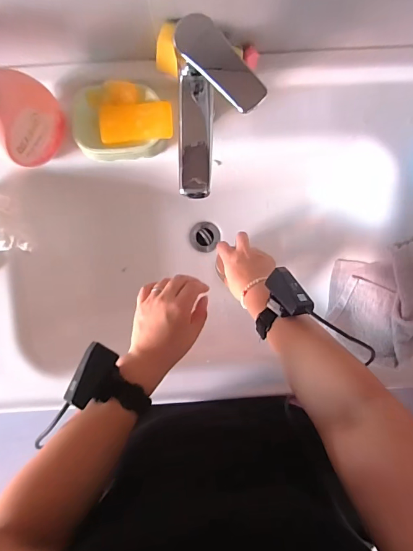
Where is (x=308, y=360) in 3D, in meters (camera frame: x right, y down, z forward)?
(0.124, 0.104, 0.424)

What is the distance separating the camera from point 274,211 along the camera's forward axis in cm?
69.7

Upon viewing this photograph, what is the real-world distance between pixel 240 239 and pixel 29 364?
0.404m

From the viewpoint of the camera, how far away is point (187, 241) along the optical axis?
711 millimetres

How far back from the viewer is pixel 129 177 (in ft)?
2.180

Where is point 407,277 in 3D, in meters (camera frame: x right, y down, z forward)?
(0.308, 0.004, 0.541)

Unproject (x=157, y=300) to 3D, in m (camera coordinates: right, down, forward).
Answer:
(-0.061, 0.032, 0.452)

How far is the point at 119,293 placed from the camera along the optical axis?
0.684 metres

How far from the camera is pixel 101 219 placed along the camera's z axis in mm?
658

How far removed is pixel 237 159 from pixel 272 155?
6.5cm

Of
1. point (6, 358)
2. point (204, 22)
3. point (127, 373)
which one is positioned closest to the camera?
point (204, 22)

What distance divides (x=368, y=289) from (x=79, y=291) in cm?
50.1

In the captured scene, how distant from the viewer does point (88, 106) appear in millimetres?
528

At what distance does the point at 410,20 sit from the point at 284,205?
12.14 inches

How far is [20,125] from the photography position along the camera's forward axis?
1.486 ft

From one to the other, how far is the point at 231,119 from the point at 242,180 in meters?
0.104

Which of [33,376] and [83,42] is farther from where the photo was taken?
[33,376]

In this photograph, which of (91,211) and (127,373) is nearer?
(127,373)

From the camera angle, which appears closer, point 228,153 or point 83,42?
point 83,42

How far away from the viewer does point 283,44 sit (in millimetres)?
518

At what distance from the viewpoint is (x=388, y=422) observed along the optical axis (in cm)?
33.2

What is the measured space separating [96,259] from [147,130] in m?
0.253

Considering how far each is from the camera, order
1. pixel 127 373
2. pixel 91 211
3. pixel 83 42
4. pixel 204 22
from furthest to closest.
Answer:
1. pixel 91 211
2. pixel 83 42
3. pixel 127 373
4. pixel 204 22
